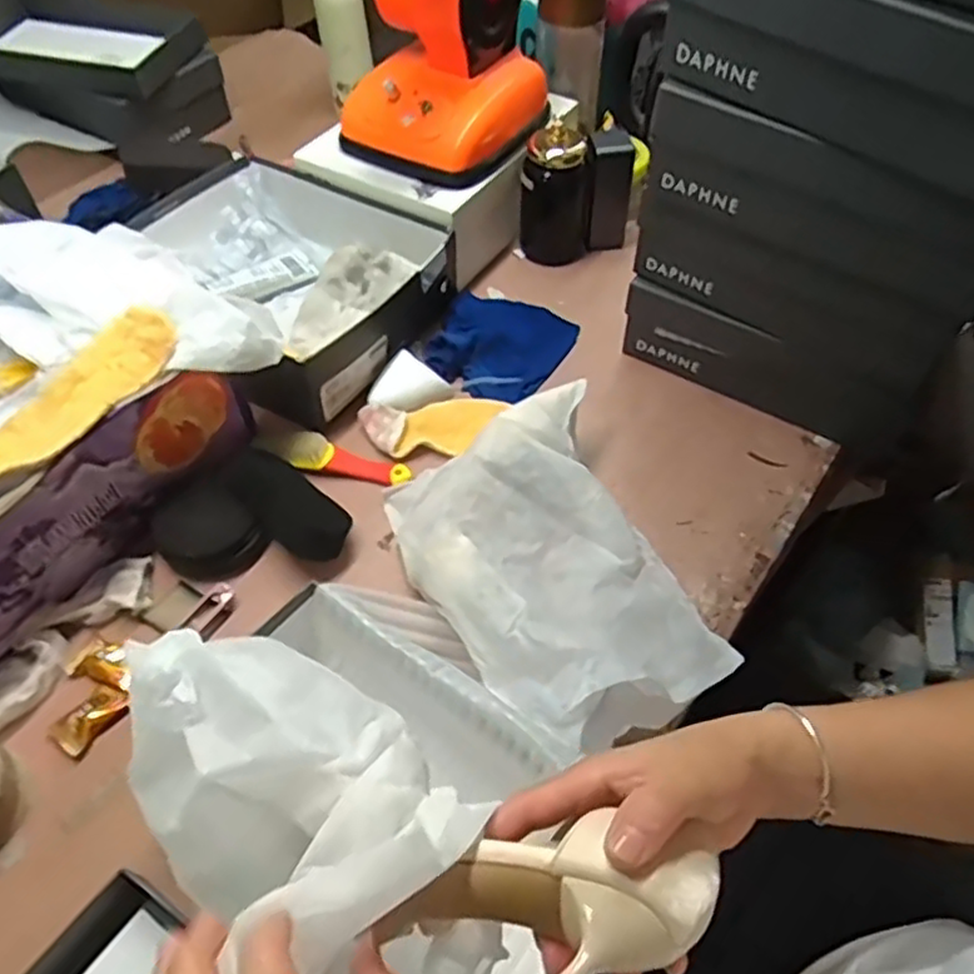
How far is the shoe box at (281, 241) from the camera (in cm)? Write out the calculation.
Edge pixels: (197, 178), (352, 406)
True size parallel to the image plane ≈ 30.6 cm
Size in pixels = √((352 − 197)² + (406 − 178)²) = 276 px
Focal length ≈ 750 px
Depth = focal length × true size / size in pixels = 750 × 30.6 / 276 = 83.2 cm
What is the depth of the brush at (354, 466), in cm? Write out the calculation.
Edge pixels: (285, 443), (412, 479)
True size parallel to the image plane ≈ 12.7 cm
Size in pixels = √((412 − 285)² + (479 − 443)²) = 132 px
Depth = focal length × true size / size in pixels = 750 × 12.7 / 132 = 72.2 cm
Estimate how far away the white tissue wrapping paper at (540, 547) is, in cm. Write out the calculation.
Edge pixels: (492, 422), (664, 726)
True size parallel to the image plane ≈ 28.9 cm
Size in pixels = √((664 − 492)² + (726 − 422)²) = 349 px
Depth = focal length × true size / size in pixels = 750 × 28.9 / 349 = 62.1 cm
